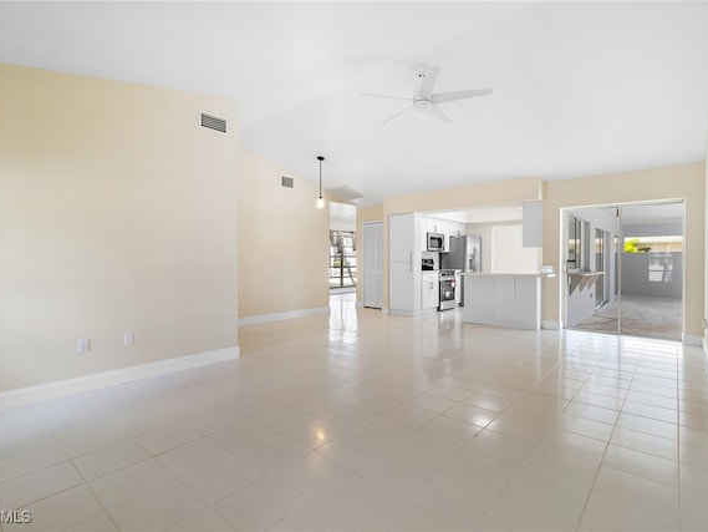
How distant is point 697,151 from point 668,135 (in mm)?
739

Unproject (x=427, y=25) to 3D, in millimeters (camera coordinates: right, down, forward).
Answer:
(622, -2044, 3099)

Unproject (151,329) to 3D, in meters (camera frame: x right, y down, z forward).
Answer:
(-2.18, 0.68, 3.82)

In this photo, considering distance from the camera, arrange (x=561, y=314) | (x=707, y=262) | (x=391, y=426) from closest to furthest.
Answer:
(x=391, y=426) → (x=707, y=262) → (x=561, y=314)

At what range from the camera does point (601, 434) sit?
8.39 ft

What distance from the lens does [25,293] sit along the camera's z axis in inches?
120

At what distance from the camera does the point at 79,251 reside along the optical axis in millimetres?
3318

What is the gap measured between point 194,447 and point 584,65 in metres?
4.65

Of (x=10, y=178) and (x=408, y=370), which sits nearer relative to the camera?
(x=10, y=178)

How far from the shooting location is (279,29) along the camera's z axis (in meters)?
3.04

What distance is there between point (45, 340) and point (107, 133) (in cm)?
202

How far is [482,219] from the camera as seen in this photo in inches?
391

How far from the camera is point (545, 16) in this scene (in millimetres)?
3010

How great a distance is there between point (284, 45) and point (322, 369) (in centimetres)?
327

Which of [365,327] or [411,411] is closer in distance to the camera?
[411,411]

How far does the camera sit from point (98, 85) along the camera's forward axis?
3446mm

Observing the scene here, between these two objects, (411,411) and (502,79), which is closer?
(411,411)

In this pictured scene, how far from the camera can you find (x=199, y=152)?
165 inches

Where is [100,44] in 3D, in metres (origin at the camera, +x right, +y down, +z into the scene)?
(-2.14, -1.86, 2.98)

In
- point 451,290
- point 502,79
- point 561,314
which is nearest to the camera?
point 502,79

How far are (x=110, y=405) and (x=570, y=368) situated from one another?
467cm

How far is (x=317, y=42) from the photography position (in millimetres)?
3279

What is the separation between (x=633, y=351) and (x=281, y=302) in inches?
229
